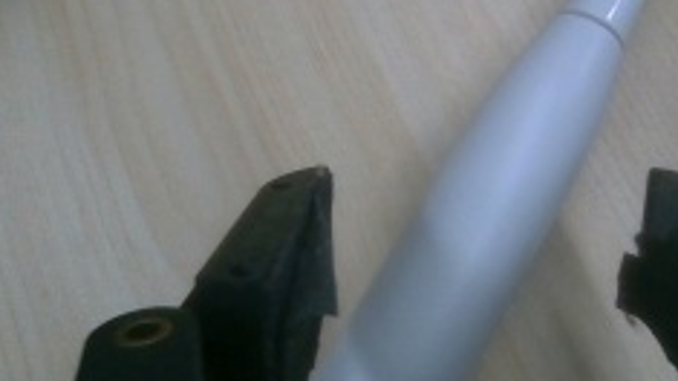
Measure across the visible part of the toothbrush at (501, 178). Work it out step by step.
Physical size ≈ 2.3 cm
Edge pixels: (454, 151), (557, 210)
Size in the image = √((557 − 454)² + (210 − 151)²) = 119 px
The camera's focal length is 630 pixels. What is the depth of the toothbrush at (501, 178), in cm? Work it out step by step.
Distance from the camera = focal length × physical size ÷ size in the image = 630 × 2.3 ÷ 119 = 12.2 cm
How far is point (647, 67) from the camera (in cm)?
14.2
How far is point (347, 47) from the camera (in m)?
0.147
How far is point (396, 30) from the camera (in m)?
0.147
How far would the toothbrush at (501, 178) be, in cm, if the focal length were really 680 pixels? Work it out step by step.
Distance from the camera = focal length × physical size ÷ size in the image = 680 × 2.3 ÷ 119 = 13.1 cm
